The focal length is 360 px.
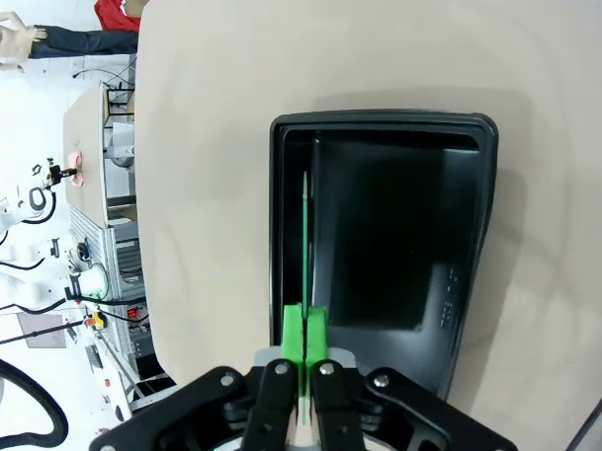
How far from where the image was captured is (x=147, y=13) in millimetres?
420

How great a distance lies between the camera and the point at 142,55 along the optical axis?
43.5cm

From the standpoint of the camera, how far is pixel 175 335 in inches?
18.18

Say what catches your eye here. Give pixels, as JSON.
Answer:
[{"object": "BCB", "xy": [304, 242]}]

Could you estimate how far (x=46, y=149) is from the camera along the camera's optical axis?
230.0 centimetres

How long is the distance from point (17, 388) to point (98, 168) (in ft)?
8.169

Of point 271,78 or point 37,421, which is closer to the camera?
point 271,78

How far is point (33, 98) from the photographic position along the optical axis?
213.5 cm

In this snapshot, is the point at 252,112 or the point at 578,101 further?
the point at 252,112

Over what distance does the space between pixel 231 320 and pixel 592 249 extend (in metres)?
0.307

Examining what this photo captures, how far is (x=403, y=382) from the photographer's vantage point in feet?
0.324

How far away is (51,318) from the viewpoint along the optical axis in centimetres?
189.7

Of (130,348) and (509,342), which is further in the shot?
(130,348)

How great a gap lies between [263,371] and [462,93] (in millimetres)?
155

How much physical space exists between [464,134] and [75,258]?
82.56 inches

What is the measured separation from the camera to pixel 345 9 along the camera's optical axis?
0.198m

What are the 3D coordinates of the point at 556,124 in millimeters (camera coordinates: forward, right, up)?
(127, 115, 46)

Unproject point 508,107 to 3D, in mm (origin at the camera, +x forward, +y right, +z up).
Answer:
(143, 98, 56)
